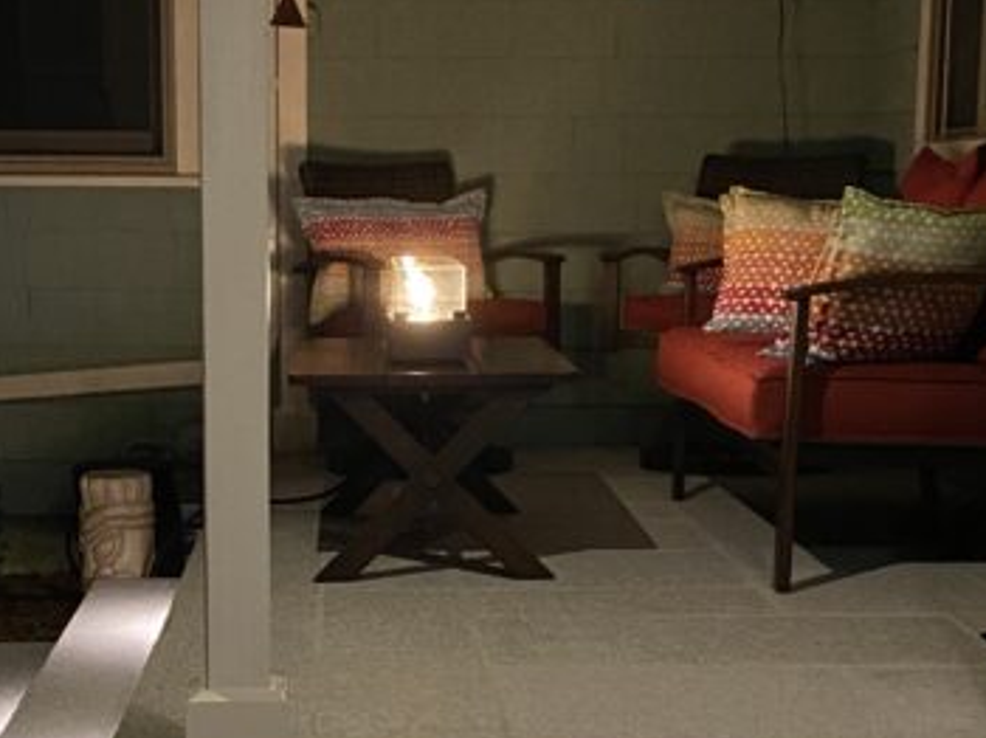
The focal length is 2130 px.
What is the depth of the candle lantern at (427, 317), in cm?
524.2
